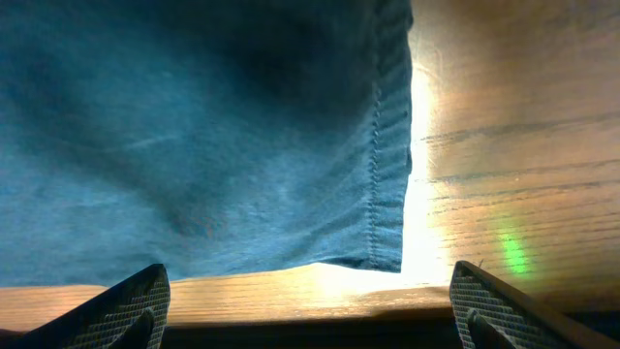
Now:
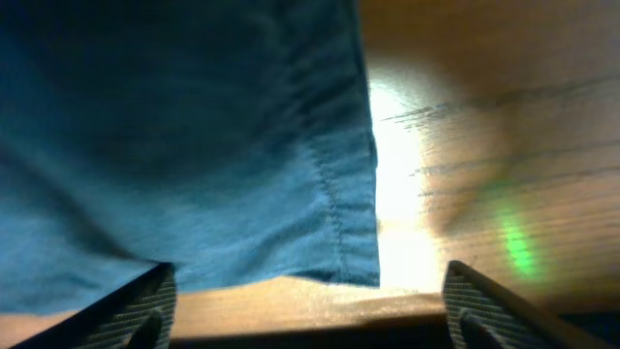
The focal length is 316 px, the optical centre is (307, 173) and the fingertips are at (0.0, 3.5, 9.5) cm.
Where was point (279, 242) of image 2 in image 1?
[324, 233]
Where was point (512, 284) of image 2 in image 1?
[509, 281]
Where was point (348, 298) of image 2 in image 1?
[367, 288]
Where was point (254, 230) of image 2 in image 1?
[315, 220]
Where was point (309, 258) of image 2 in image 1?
[345, 246]
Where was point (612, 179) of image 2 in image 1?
[585, 192]
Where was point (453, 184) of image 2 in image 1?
[465, 190]
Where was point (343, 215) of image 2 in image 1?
[378, 211]
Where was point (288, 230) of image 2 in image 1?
[332, 223]
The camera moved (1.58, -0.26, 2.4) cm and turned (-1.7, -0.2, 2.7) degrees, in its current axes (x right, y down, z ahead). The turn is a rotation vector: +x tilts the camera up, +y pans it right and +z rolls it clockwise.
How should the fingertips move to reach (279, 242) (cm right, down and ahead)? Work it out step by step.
Match in image 1: (324, 233)
Lens distortion: small
With the camera's turn undone = (324, 233) rotated by (1.7, 0.2, -2.7) degrees = (328, 222)
Parallax in x = 328 - 279 = 49 px
Pixels from centre = 328 - 307 = 21 px
Depth = (focal length · move right - pixels from centre · move ahead) / parallax = (316 · 1.58 - 21 · 2.4) / 49 = (499.28 - 50.4) / 49 = 448.88 / 49 = 9.2 cm
Right of the camera = (x - centre x) · depth / focal length = (279 - 307) · 9.2 / 316 = -0.8 cm
Down from the camera = (y - centre y) · depth / focal length = (242 - 173) · 9.2 / 316 = 2.0 cm
From the fingertips = (right, down, depth) - fingertips = (-0.8, 2.0, 9.2) - (0.0, 3.5, 9.5) = (-0.8, -1.5, -0.3) cm
Would the fingertips close on that exact spot? maybe
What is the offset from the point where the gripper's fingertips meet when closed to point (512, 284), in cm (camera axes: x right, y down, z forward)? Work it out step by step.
Match in image 1: (509, 281)
Lens distortion: small
With the camera's turn undone = (509, 281) rotated by (1.7, 0.2, -2.7) degrees = (513, 261)
Parallax in y = 261 - 284 = -23 px
Pixels from centre = 261 - 173 = 88 px
Depth = (focal length · move down - pixels from centre · move ahead) / parallax = (316 · (-0.26) - 88 · 2.4) / (-23) = (-82.16 - 211.2) / (-23) = -293.36 / (-23) = 12.8 cm
Right of the camera ≈ 8.5 cm
Down from the camera ≈ 4.5 cm
From the fingertips = (right, down, depth) - fingertips = (8.5, 4.5, 12.8) - (0.0, 3.5, 9.5) = (8.5, 1.0, 3.3) cm
Would the fingertips close on that exact spot? no
